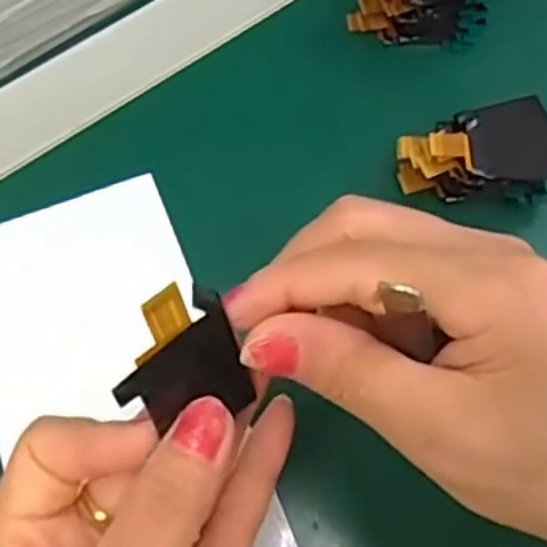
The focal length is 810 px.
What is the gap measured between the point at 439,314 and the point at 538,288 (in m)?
0.024

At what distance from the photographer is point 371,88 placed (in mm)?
373

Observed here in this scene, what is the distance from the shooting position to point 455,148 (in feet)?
1.021

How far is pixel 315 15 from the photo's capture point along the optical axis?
370 millimetres

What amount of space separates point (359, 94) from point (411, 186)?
2.50 inches

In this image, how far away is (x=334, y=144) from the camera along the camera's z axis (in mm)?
379

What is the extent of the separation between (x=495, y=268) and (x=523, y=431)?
39mm

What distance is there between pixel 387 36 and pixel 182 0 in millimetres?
101

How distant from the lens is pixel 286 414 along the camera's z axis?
0.785ft

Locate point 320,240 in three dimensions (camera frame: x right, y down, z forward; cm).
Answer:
(1.3, -0.9, 21.8)

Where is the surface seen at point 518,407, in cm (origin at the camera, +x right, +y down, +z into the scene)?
(5.8, 3.1, 19.7)

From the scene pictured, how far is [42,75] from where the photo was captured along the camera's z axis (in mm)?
361

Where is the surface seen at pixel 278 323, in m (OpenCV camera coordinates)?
(0.001, 0.011, 0.201)

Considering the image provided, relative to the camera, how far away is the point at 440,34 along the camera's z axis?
36.3cm

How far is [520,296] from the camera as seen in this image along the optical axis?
19.3cm

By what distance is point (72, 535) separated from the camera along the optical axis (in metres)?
0.222
